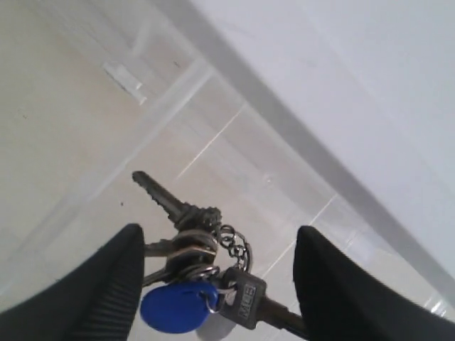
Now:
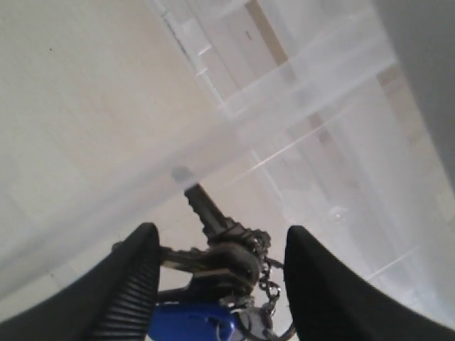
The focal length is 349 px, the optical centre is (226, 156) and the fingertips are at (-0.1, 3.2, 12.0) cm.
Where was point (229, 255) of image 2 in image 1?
[193, 234]
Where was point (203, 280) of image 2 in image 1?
[176, 259]
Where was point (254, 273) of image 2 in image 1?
[215, 244]
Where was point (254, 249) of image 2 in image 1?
[211, 223]
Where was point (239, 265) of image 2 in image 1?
[202, 240]
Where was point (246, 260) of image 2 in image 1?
[207, 234]
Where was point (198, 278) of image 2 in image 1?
[172, 259]
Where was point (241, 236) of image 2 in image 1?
[198, 215]
